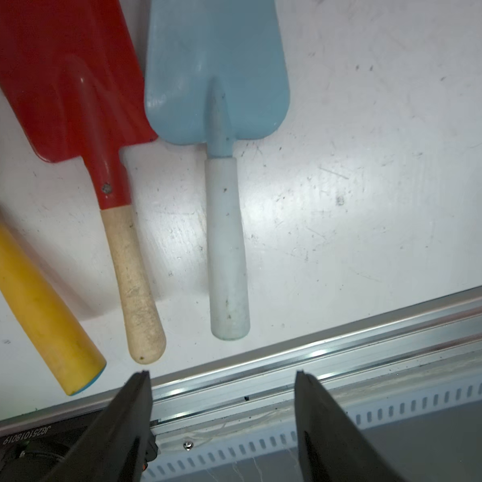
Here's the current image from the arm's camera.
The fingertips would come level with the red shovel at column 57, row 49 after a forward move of 8 cm.
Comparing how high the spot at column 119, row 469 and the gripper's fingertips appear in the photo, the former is lower.
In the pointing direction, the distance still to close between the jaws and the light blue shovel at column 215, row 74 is 9 cm.
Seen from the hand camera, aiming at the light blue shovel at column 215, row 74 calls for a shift up.
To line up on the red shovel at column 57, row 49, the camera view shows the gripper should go up.
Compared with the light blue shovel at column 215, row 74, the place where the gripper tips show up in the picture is lower.
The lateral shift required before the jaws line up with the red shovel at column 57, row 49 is 7 cm to the left.
